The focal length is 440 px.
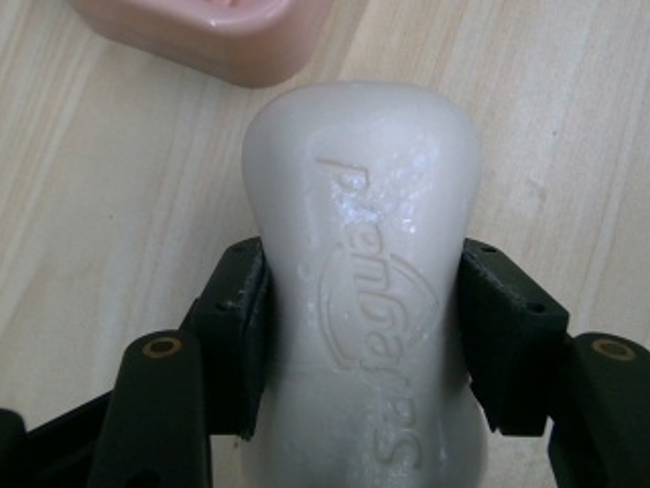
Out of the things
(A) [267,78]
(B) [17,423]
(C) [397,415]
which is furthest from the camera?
(A) [267,78]

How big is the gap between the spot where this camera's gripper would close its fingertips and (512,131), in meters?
0.076

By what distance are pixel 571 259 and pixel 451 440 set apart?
9.1 cm

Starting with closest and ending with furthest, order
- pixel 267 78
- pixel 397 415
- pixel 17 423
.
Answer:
pixel 17 423
pixel 397 415
pixel 267 78

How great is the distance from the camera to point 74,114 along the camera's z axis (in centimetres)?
14.7

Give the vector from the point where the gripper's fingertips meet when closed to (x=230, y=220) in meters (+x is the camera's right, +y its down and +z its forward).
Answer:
(-0.040, -0.015, 0.032)

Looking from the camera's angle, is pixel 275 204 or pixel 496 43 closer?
pixel 275 204

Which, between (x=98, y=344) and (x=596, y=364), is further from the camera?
(x=98, y=344)

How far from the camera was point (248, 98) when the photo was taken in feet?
0.481

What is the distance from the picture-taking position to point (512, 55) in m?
0.146

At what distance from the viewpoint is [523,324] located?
2.72 inches

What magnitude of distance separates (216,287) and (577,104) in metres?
0.134

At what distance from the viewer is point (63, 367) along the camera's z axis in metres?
0.144

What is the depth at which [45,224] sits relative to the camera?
146 millimetres

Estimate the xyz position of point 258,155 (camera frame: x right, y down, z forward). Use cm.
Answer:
(-1.3, -1.7, 8.5)

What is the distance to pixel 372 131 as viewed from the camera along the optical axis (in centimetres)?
8.1

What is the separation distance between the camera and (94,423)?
0.214 feet

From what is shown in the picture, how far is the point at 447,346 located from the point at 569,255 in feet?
0.274

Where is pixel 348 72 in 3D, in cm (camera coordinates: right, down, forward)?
(0.8, -5.7, 14.6)

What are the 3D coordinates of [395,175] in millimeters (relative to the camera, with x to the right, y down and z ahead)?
(13, -12, 81)

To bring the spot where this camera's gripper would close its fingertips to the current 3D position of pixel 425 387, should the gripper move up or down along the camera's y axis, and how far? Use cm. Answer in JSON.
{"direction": "down", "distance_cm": 1.8}

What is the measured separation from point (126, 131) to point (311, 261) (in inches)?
3.97

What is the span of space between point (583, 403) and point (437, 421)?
0.083ft

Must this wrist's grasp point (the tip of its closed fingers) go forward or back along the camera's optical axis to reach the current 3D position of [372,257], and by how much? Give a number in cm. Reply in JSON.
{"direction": "back", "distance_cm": 3.3}

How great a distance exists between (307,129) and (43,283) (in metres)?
0.116

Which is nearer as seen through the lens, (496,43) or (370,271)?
(370,271)

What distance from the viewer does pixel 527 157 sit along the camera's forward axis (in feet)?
0.474
